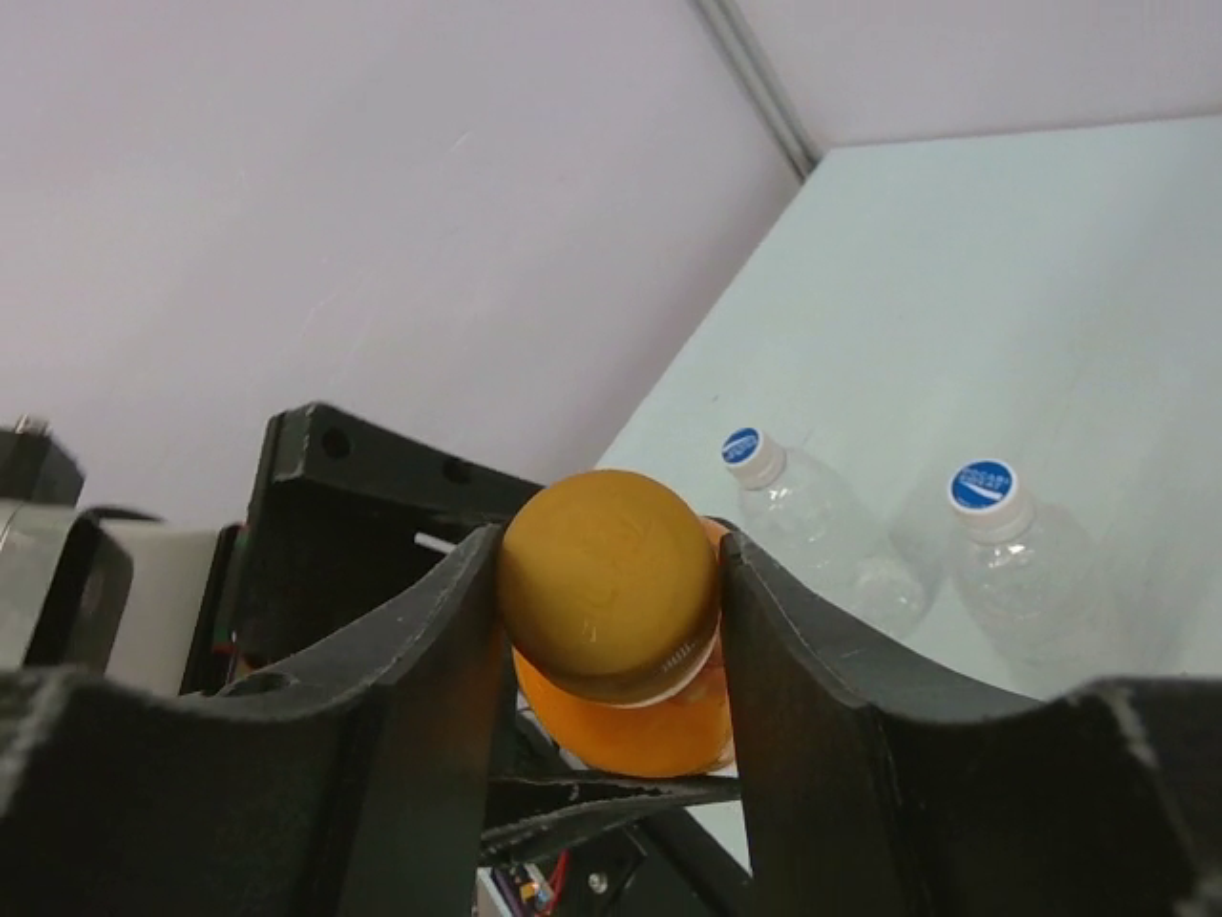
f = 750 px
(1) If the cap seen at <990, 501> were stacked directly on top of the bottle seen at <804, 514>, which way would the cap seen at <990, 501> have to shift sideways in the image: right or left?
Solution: Left
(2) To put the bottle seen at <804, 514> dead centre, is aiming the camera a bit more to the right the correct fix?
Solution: Yes
